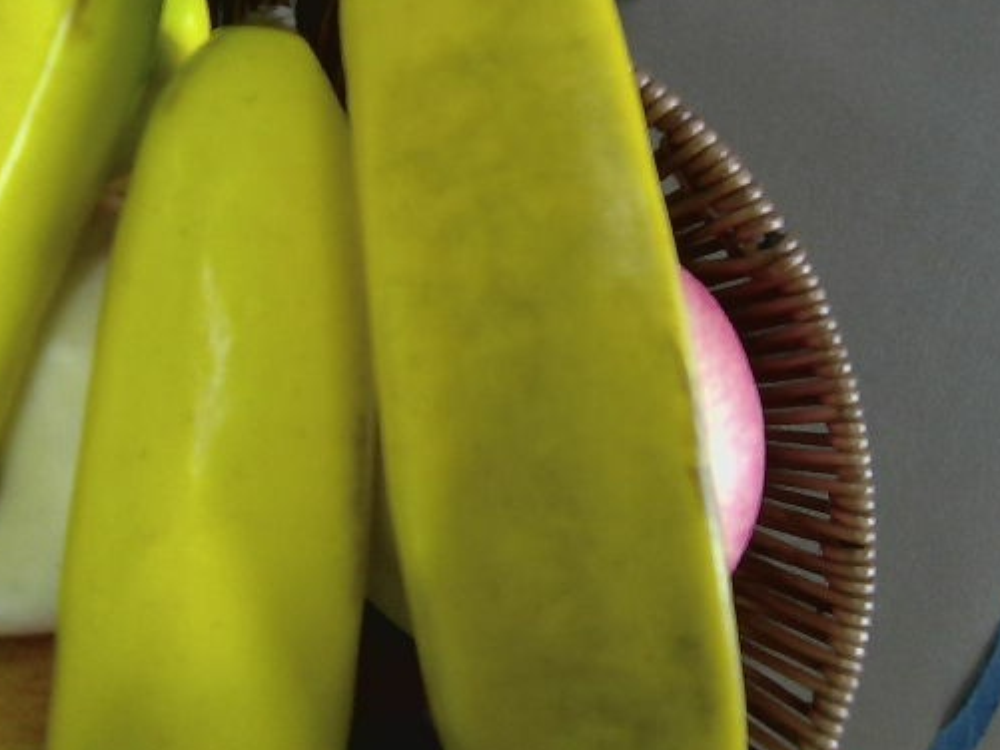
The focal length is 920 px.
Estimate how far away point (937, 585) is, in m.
0.223
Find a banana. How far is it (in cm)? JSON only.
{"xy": [563, 565], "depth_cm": 9.4}
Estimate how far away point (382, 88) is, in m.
0.107
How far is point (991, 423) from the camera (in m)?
0.220
